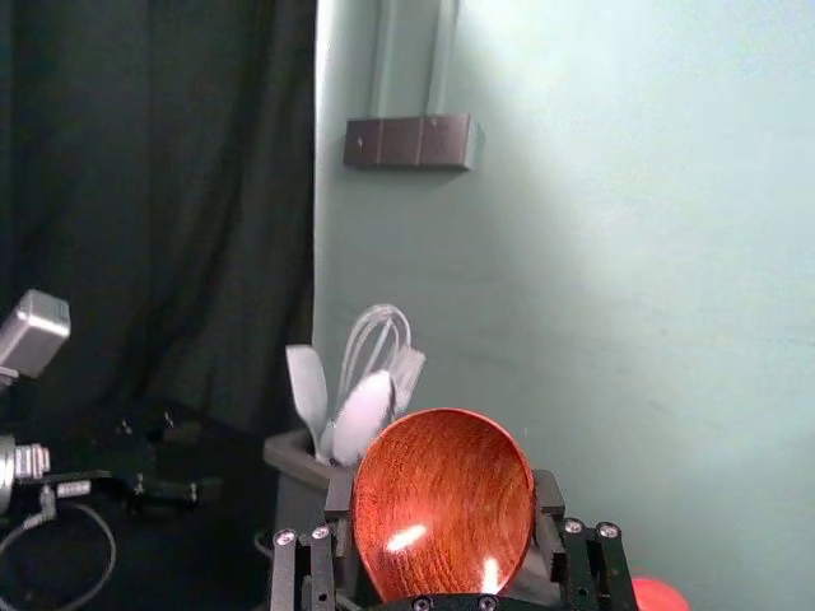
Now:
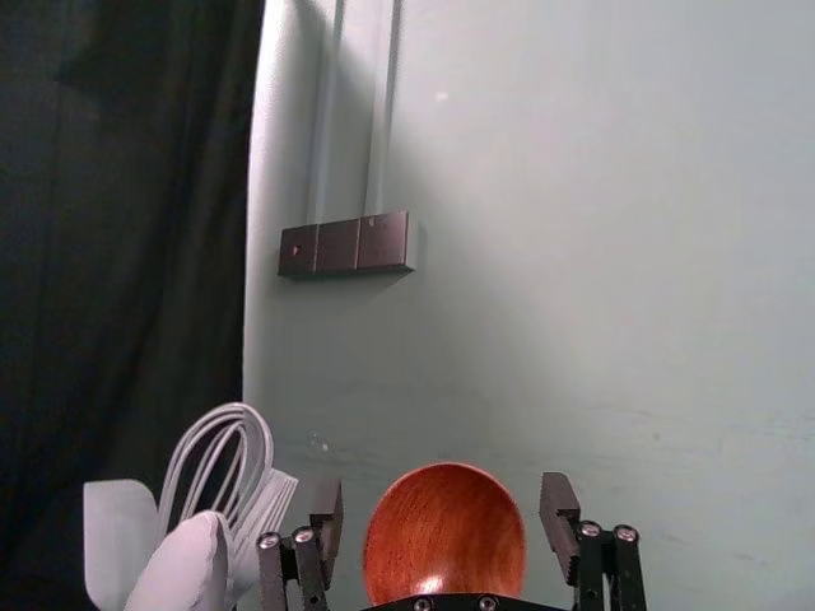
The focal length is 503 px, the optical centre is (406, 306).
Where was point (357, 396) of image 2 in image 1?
[412, 278]
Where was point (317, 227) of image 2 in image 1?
[381, 122]
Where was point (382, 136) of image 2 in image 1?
[448, 31]
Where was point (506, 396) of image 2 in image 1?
[542, 288]
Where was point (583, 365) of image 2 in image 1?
[612, 269]
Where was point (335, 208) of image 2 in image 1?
[398, 103]
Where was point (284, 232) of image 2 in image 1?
[349, 123]
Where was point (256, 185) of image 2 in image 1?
[322, 73]
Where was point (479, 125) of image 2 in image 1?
[545, 29]
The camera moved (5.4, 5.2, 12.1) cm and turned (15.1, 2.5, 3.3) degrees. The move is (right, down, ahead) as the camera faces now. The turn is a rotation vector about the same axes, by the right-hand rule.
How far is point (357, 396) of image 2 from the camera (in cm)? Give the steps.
Match in image 1: (412, 278)
Lens distortion: small
With the camera's turn undone = (412, 278) rotated by (-15.1, -2.5, -3.3) degrees = (392, 412)
Disparity in x = 392 − 357 = 35 px
Pixels from centre = 392 − 406 = -14 px
Depth = (focal length × move right − pixels from centre × move ahead) / disparity = (503 × 5.4 − (-14) × 12.1) / 35 = (2716.2 − (-169.4)) / 35 = 2885.6 / 35 = 82.4 cm
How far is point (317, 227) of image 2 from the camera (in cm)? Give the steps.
Match in image 1: (381, 122)
Lens distortion: small
With the camera's turn undone = (381, 122) rotated by (-15.1, -2.5, -3.3) degrees = (355, 264)
Disparity in x = 355 − 317 = 38 px
Pixels from centre = 355 − 406 = -51 px
Depth = (focal length × move right − pixels from centre × move ahead) / disparity = (503 × 5.4 − (-51) × 12.1) / 38 = (2716.2 − (-617.1)) / 38 = 3333.3 / 38 = 87.7 cm
